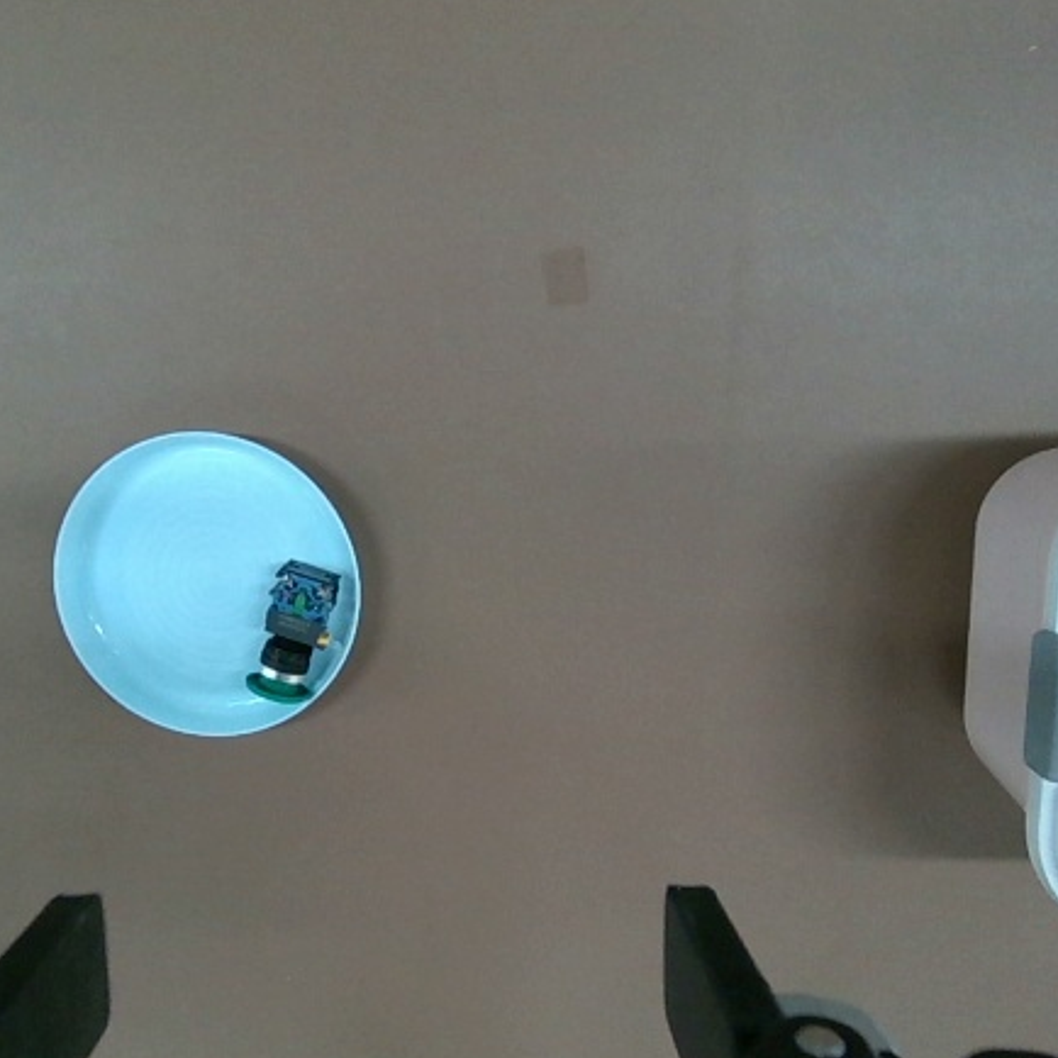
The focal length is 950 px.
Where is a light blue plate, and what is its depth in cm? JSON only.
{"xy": [176, 537], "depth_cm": 56.9}
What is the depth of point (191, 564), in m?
0.572
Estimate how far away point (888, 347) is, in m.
0.520
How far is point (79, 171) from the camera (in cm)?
53.3
